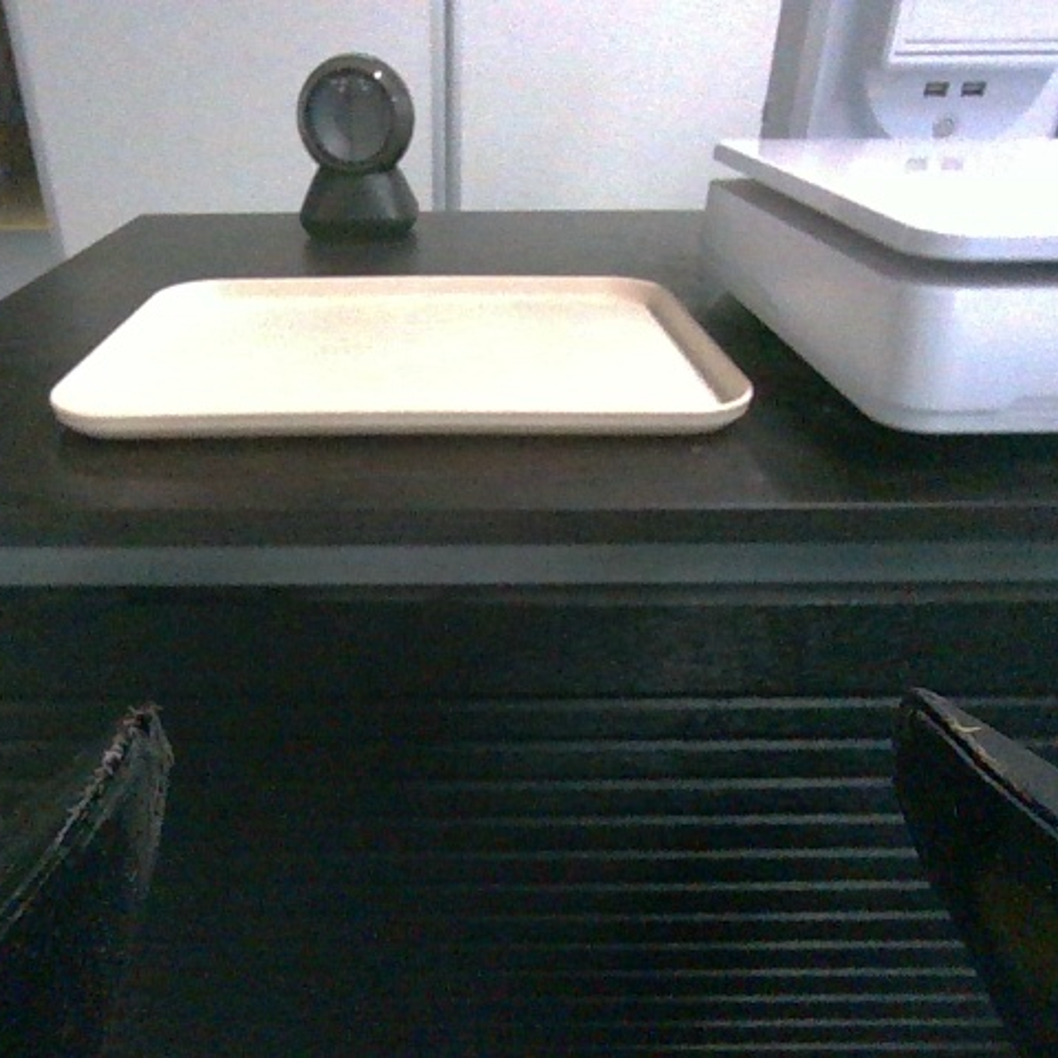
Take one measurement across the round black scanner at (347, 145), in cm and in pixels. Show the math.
Real size ≈ 8.6 cm
Edge pixels: (304, 148), (407, 143)
Size in the image = √((407 - 304)² + (148 - 143)²) = 103 px
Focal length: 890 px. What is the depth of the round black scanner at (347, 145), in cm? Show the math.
Depth = focal length · real size / size in the image = 890 · 8.6 / 103 = 74.3 cm
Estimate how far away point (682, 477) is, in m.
0.34
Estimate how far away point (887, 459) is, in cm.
34.6
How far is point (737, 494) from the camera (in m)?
0.33
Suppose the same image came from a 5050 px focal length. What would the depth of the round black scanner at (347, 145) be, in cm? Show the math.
Depth = focal length · real size / size in the image = 5050 · 8.6 / 103 = 421.7 cm
